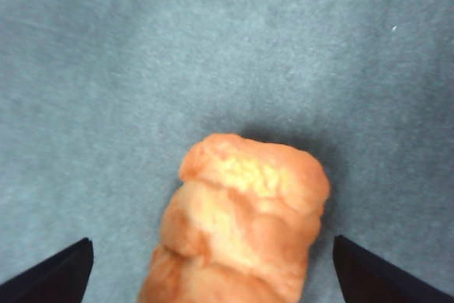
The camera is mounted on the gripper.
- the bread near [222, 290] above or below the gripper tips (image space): below
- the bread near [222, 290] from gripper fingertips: 0.6 in
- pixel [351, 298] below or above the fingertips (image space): below
